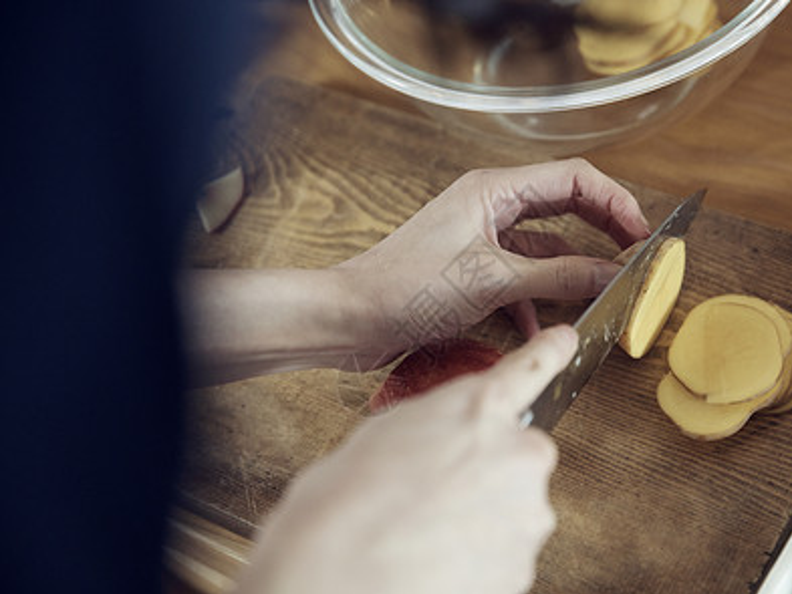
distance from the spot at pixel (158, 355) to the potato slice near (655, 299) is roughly 25.9 centimetres
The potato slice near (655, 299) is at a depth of 75.0 centimetres.
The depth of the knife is 70.5 centimetres.
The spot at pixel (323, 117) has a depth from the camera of 92.0 centimetres.
